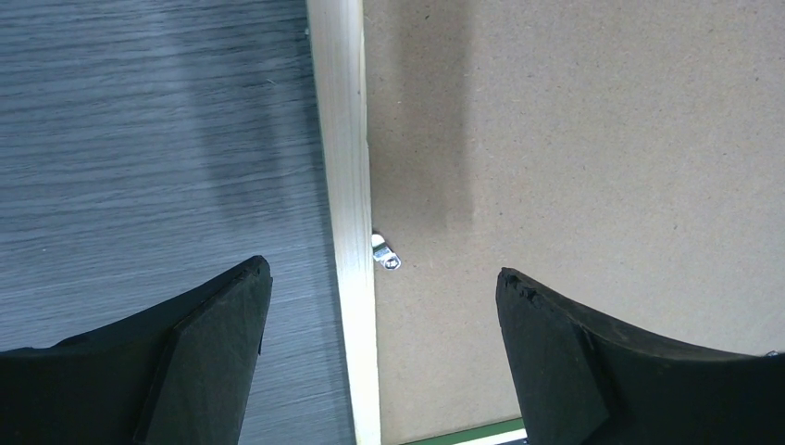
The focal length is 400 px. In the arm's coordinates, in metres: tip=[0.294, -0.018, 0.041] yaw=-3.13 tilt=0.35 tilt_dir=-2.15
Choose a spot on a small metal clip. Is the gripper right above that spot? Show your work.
Small metal clip: pixel (385, 257)
Spot straight below the gripper: (371, 231)
Error right in the picture ≈ 0.007 m
Error up in the picture ≈ -0.018 m
Picture right, in the arm's axes = (cos(yaw), sin(yaw)) = (cos(-3.13), sin(-3.13)) = (-1.000, -0.012)
Picture up, in the arm's axes = (-sin(yaw), cos(yaw)) = (0.012, -1.000)
Move = error right × picture right + error up × picture up = 0.007 × (-1.000, -0.012) + (-0.018) × (0.012, -1.000) = (-0.007, 0.018) m
Goal = tip + move = (0.294, -0.018) + (-0.007, 0.018) = (0.287, 0.000) m
Distance to move = √((-0.007)² + 0.018²) = 0.019 m
Lined up (within 0.02 m)? 0.019 < 0.02, so yes
